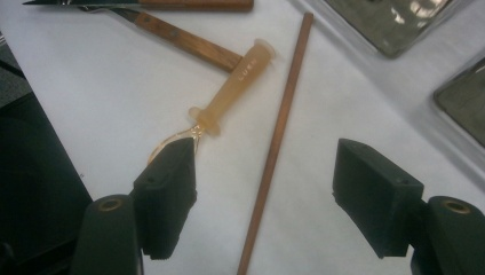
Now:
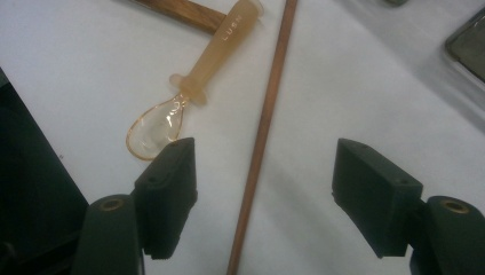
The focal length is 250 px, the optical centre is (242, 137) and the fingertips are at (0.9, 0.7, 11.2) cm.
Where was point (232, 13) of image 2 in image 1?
[248, 56]
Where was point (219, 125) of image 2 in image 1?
[230, 155]
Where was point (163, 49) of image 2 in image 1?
[183, 83]
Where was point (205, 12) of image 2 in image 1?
[223, 52]
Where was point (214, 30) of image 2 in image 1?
[231, 69]
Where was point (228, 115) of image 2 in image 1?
[239, 146]
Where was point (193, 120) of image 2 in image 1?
[207, 149]
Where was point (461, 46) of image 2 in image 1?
[446, 98]
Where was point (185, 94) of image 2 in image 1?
[202, 125]
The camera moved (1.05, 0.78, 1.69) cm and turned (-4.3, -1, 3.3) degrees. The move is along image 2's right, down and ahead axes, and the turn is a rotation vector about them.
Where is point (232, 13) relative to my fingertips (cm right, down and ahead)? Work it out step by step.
In image 1: (248, 56)
Lens distortion: small
Without the rotation = (248, 56) rotated by (4.3, 1, -3.3) degrees = (247, 34)
Parallax in y = 34 - 13 = 21 px
Pixels from centre = 34 - 137 = -103 px
Depth = (focal length * move down - pixels from centre * move ahead) / parallax = (250 * 0.78 - (-103) * 1.69) / 21 = (195 - (-174.07)) / 21 = 369.07 / 21 = 17.6 cm
Right of the camera = (x - centre x) * depth / focal length = (232 - 242) * 17.6 / 250 = -0.7 cm
Down from the camera = (y - centre y) * depth / focal length = (13 - 137) * 17.6 / 250 = -8.7 cm
From the fingertips = (right, down, depth) - fingertips = (-0.7, -8.7, 17.6) - (0.9, 0.7, 11.2) = (-1.6, -9.4, 6.4) cm
Is that point where the fingertips would close? no
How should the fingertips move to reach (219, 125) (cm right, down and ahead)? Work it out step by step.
In image 1: (230, 155)
Lens distortion: small
Without the rotation = (230, 155) rotated by (4.3, 1, -3.3) degrees = (235, 137)
Parallax in x = 235 - 219 = 16 px
Pixels from centre = 235 - 242 = -7 px
Depth = (focal length * move right - pixels from centre * move ahead) / parallax = (250 * 1.05 - (-7) * 1.69) / 16 = (262.5 - (-11.83)) / 16 = 274.33 / 16 = 17.1 cm
Right of the camera = (x - centre x) * depth / focal length = (219 - 242) * 17.1 / 250 = -1.6 cm
Down from the camera = (y - centre y) * depth / focal length = (125 - 137) * 17.1 / 250 = -0.8 cm
From the fingertips = (right, down, depth) - fingertips = (-1.6, -0.8, 17.1) - (0.9, 0.7, 11.2) = (-2.5, -1.5, 5.9) cm
Is that point where the fingertips would close? no
